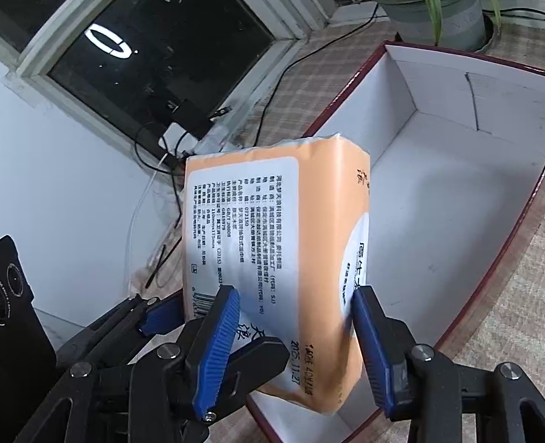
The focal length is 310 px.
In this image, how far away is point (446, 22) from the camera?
25.2cm

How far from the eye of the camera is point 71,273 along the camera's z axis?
1.393ft

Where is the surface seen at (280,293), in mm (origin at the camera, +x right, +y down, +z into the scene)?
(3, 27, 113)

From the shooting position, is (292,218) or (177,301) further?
(177,301)

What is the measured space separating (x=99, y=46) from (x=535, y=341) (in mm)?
657

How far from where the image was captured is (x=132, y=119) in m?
0.468

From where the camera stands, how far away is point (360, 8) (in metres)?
0.474

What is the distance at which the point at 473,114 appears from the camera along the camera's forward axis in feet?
0.779

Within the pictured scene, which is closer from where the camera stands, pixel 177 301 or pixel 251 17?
pixel 177 301

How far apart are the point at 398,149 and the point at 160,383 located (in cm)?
31.6

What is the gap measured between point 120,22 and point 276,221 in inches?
19.96

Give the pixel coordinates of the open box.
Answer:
[467,177]

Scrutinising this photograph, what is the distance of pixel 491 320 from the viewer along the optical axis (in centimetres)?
18.3

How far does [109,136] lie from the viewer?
1.381ft

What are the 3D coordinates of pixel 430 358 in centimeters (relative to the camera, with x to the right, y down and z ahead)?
(4.2, 3.8, 7.0)

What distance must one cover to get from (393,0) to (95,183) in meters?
0.475

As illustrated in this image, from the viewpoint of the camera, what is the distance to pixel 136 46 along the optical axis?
427 mm

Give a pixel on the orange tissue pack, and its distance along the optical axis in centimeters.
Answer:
[288, 267], 11.1 centimeters

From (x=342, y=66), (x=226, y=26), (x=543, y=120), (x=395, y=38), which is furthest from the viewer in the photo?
(x=226, y=26)
